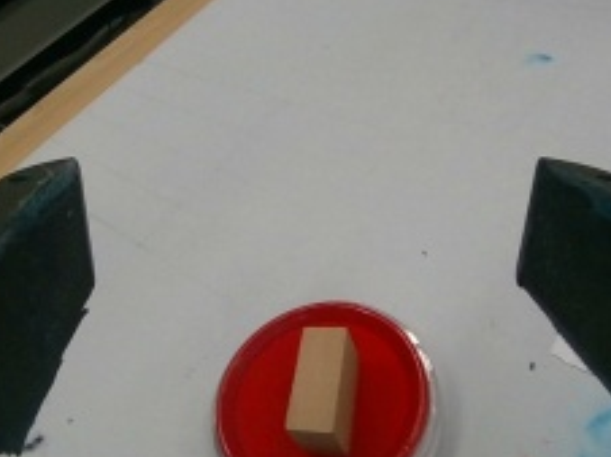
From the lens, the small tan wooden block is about 0.177 m away.
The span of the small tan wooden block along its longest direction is 0.038 m.
